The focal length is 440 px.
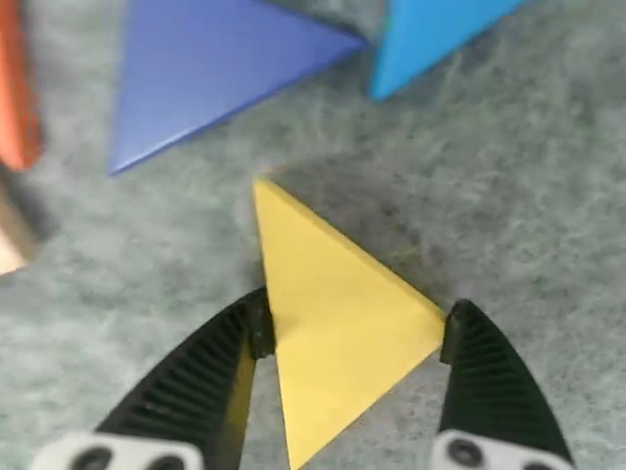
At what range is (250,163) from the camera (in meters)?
0.111

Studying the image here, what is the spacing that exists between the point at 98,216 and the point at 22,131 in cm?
2.7

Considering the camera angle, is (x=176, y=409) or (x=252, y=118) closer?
(x=176, y=409)

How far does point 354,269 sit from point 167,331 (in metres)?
0.066

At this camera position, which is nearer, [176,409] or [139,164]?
[176,409]

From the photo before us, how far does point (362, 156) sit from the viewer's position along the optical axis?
0.356 ft

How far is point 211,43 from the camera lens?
94 mm

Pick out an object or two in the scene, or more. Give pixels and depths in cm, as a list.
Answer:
- blue triangle [206,73]: 9.7 cm
- yellow triangle [328,284]: 11.0 cm

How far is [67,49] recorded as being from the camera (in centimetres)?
10.1

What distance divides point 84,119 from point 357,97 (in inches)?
2.60

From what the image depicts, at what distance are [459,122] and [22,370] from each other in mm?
155

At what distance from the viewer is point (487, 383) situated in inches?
3.51

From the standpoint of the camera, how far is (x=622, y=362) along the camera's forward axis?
13.3 cm

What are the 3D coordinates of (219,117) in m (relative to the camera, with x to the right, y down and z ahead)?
(-0.020, -0.026, 0.101)

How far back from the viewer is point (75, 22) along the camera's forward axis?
0.098 meters

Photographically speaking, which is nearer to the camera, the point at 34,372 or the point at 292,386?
the point at 292,386

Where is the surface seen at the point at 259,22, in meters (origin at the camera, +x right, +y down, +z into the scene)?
(-0.010, -0.043, 0.092)

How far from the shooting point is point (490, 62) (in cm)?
9.7
